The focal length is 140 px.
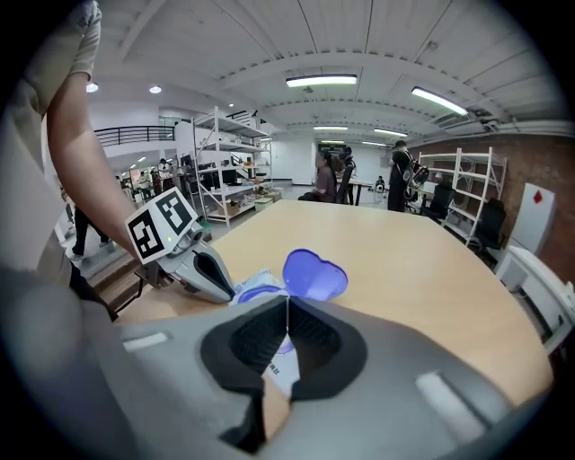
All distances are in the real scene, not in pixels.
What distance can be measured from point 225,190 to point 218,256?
248.3 centimetres

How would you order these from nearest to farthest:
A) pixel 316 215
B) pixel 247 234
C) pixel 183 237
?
pixel 183 237 < pixel 247 234 < pixel 316 215

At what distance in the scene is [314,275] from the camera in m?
0.209

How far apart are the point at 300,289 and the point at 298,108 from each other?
510.3cm

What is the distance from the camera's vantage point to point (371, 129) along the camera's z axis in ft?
13.415

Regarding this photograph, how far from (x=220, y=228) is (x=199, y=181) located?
3.368 feet

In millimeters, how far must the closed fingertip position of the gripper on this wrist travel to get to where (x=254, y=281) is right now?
128

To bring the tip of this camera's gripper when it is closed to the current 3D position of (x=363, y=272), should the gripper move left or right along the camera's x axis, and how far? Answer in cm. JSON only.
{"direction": "right", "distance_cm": 18.6}

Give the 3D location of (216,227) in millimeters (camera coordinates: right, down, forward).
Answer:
(-1351, -38, 2412)

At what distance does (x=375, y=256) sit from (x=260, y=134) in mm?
3855

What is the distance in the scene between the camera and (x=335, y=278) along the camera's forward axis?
0.658ft

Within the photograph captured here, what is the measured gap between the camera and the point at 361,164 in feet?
17.501

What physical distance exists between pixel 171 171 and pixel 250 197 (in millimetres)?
4379

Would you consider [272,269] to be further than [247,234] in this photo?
No

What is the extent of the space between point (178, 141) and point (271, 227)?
346.77 inches

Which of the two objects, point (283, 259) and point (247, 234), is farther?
point (247, 234)

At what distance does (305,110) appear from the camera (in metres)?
3.531

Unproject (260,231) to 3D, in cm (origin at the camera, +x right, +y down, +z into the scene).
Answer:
(-10.3, 0.6, 49.5)

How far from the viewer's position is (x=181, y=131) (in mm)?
5090

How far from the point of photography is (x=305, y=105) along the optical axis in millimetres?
3213

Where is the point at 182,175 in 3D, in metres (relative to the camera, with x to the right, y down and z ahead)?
(-3.300, -1.703, 3.467)

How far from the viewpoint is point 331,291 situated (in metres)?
0.185

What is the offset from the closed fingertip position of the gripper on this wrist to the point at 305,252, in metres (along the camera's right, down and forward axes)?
(0.040, -0.013, 0.135)

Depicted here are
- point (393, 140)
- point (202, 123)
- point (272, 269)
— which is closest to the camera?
point (272, 269)

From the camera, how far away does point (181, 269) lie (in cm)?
16.3

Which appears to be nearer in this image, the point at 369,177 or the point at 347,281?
the point at 347,281

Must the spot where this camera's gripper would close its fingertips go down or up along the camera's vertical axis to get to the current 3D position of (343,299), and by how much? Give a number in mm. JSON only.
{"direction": "down", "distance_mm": 78}
